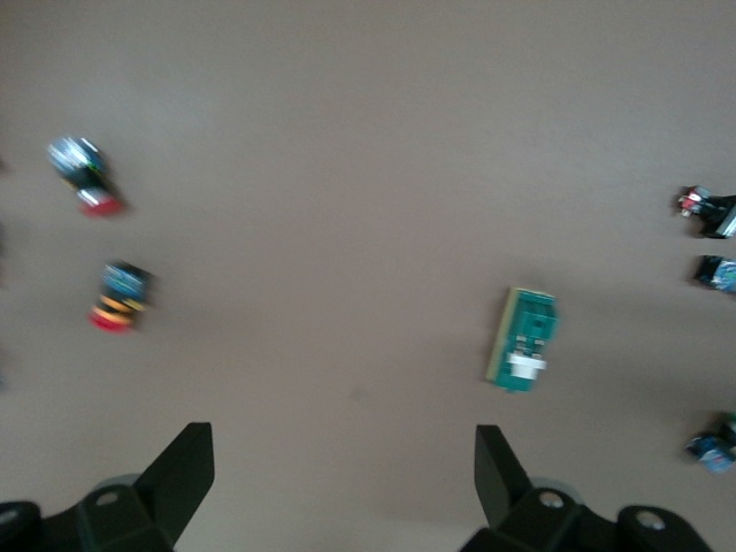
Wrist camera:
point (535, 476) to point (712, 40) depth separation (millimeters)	98
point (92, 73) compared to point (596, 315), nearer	point (92, 73)
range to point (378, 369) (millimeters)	557
